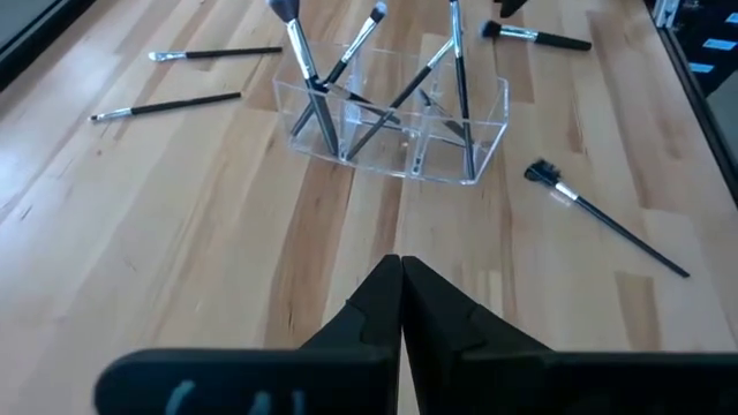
### Tell me the distance from the viewpoint to the spot at (612, 158). In cm, please. Reply in plain English.
The depth is 37.3 cm.

### If you measured from the camera, would the spot at (460, 241) or the spot at (81, 66) be closer? Reply in plain English.
The spot at (460, 241) is closer.

### What depth would a depth sensor at the camera report for the spot at (690, 191)? In cm, please. Reply in plain English.
About 35.5 cm.

### Where along the depth axis is the spot at (210, 250), counting from the camera? In cm, please. Reply in plain English.
Approximately 29.2 cm.

### does the spot at (624, 69) exceed 80 cm in distance from the camera
no

### Check: the spot at (120, 180) nearer than 67 cm to camera?
yes

